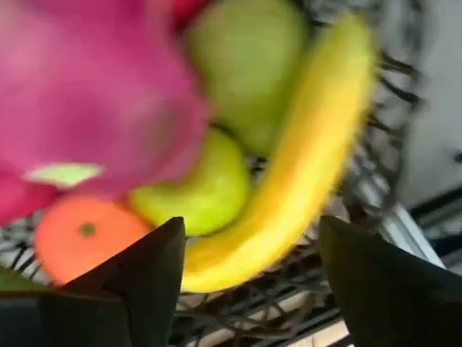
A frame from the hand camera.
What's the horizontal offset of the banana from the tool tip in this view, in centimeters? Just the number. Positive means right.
-0.6
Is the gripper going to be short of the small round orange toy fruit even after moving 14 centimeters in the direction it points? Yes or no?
No.
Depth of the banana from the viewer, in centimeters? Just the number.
17.6
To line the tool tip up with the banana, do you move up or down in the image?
down
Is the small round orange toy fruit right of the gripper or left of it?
left
